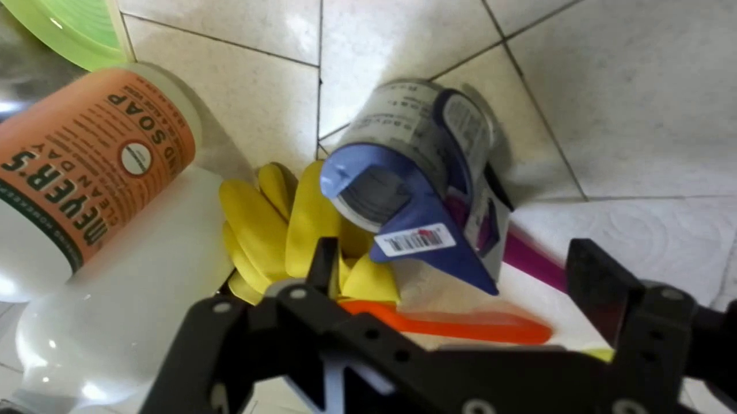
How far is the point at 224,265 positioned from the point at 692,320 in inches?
8.95

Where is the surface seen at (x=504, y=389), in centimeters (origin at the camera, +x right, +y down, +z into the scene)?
(2.6, 3.5, 8.2)

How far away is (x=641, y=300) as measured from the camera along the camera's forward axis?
115mm

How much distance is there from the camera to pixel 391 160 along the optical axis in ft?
0.503

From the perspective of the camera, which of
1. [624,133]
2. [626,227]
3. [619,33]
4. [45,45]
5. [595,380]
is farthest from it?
[45,45]

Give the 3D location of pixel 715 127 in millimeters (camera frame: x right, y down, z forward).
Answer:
(132, -31, 162)

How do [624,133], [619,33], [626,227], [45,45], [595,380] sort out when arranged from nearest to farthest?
[595,380] < [619,33] < [624,133] < [626,227] < [45,45]

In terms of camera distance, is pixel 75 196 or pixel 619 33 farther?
pixel 75 196

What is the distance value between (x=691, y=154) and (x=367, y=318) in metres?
0.158

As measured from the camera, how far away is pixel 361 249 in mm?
217

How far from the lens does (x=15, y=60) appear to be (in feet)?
1.339

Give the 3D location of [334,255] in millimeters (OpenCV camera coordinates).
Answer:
(-12, 16, 140)

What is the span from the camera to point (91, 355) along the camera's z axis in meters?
0.195

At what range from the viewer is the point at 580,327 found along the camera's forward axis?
10.37 inches

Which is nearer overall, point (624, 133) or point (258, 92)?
point (624, 133)

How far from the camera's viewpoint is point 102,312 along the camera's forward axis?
0.201 metres

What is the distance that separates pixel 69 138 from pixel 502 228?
0.199 meters

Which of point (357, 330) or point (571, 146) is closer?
point (357, 330)

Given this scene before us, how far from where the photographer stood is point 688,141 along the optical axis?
16.9 centimetres

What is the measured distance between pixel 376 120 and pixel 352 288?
0.096 m

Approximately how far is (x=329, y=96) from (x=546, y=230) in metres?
0.131

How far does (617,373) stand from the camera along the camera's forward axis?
0.253ft

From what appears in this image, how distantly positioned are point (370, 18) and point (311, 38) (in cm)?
3.0
